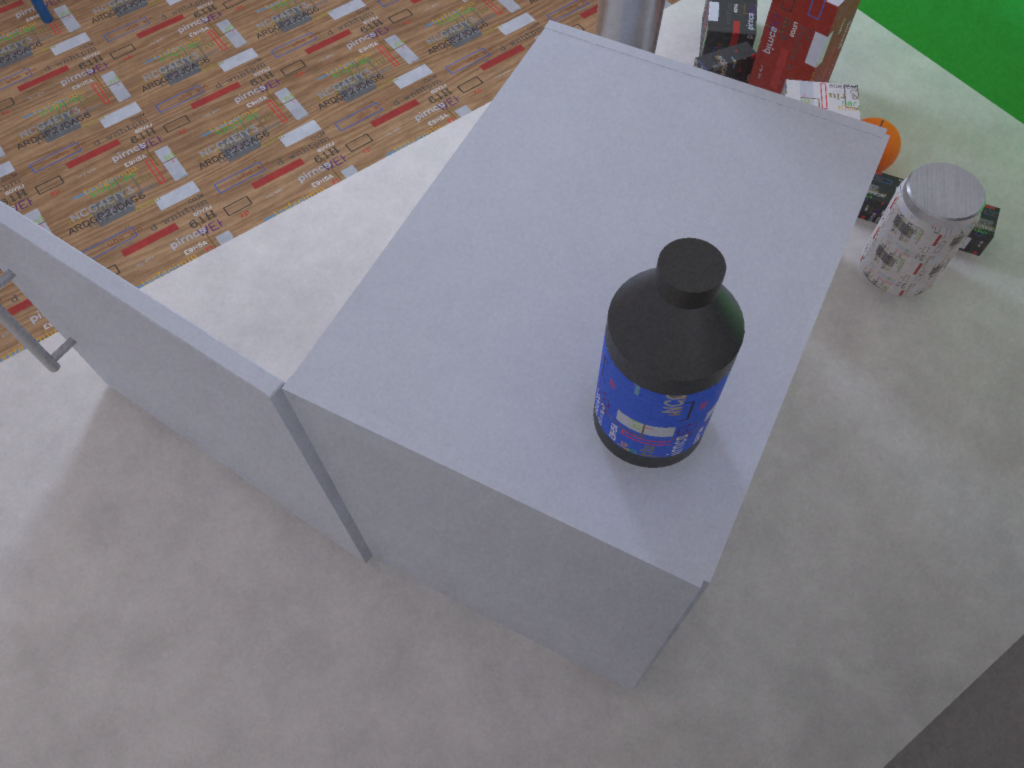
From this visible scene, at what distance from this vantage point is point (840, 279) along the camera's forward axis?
3.180 ft

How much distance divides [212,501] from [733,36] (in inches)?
33.21

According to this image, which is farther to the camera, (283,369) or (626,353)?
(283,369)

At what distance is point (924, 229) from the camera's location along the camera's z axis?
2.813 feet

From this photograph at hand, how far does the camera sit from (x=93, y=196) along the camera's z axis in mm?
1909

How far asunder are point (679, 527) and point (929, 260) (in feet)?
1.940

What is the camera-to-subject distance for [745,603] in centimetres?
79.2

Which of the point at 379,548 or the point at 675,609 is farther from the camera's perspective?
the point at 379,548

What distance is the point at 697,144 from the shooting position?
1.981ft

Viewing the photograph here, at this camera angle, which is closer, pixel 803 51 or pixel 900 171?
pixel 803 51

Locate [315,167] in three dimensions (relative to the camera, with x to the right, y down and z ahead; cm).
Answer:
(-45.6, -50.3, 193.9)

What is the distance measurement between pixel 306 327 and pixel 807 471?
1.857 ft

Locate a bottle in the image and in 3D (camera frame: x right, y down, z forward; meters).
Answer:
(667, 355), at (0.072, -0.013, 0.387)

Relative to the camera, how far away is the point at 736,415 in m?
0.498

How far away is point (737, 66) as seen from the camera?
3.356 feet

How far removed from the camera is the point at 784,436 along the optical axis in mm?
875

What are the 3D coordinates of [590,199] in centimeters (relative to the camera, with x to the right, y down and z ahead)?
(5.5, -12.8, 58.1)

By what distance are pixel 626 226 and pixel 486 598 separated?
0.348 m
